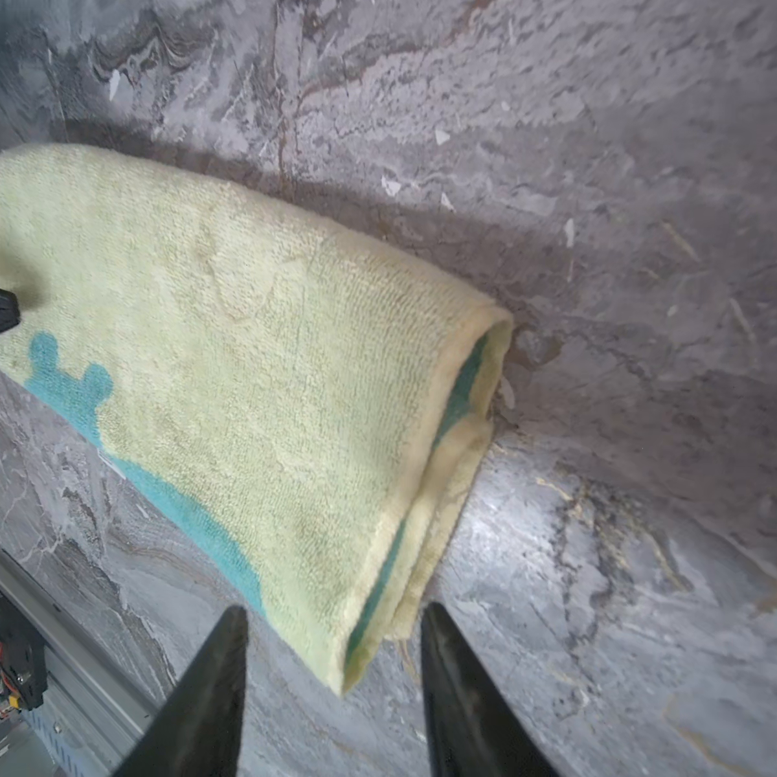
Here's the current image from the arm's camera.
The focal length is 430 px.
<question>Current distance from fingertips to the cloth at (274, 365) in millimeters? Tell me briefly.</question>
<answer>I'd put it at 79 mm.</answer>
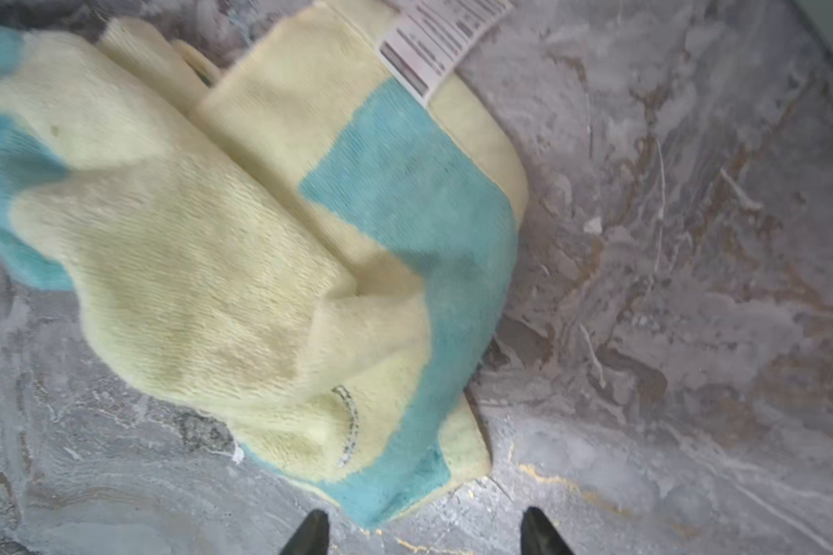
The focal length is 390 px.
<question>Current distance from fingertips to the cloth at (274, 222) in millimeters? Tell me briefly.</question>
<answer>I'd put it at 117 mm.</answer>
